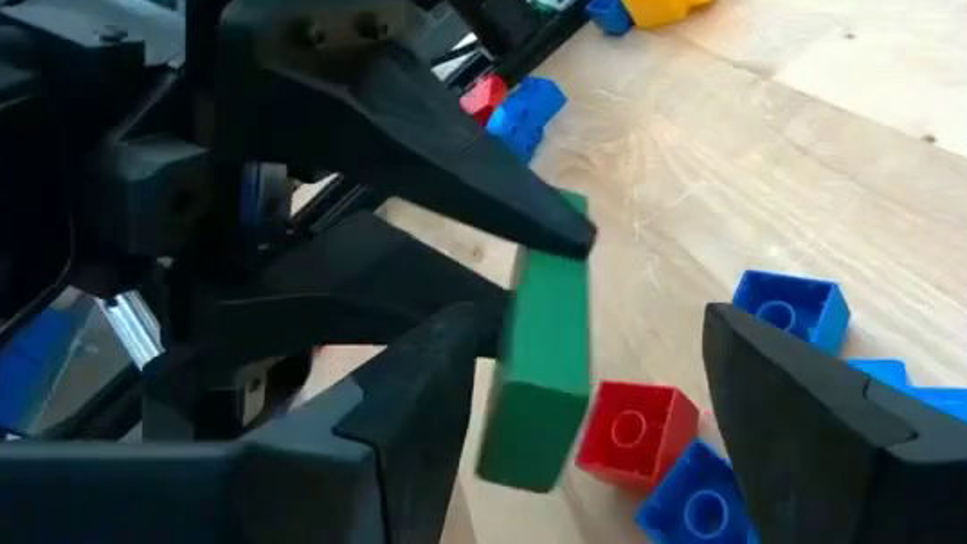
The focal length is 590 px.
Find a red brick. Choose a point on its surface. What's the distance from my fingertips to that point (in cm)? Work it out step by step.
Where the fingertips would meet: pixel (591, 322), depth ≈ 10.9 cm
Red brick: pixel (625, 433), depth ≈ 20.2 cm
Ahead = object depth − fingertip depth = 20.2 − 10.9 = 9.3 cm
Right of the fingertips ≈ 2.1 cm
Down from the fingertips ≈ 5.4 cm
Straight-line distance = √(ahead² + right² + down²) = √(9.3² + 2.1² + 5.4²) = 11.0 cm
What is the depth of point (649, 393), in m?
0.20
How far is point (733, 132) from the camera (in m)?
0.29
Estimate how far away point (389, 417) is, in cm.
6.4
